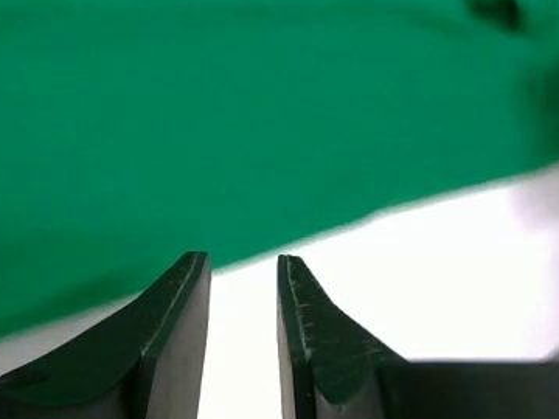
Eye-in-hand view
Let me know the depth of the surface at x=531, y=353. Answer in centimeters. Close to 37.8 centimeters.
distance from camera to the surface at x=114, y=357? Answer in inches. About 3.3 inches.
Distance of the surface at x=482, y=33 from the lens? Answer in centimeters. Maybe 29.5 centimeters.
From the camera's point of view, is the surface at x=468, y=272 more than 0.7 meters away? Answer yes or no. no
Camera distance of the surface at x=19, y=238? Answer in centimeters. The surface at x=19, y=238 sits about 17.0 centimeters away.
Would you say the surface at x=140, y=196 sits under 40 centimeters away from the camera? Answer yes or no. yes
